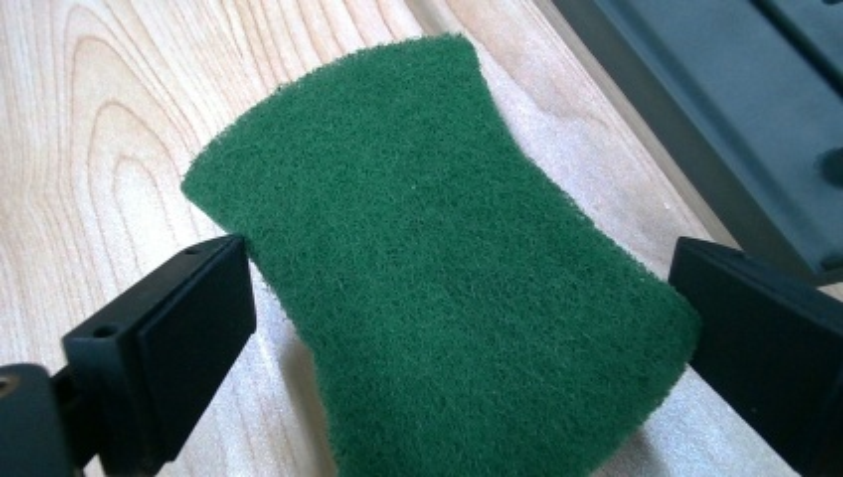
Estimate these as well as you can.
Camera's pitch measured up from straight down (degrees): 18
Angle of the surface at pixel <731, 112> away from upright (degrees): 73
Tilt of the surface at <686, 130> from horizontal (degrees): 85
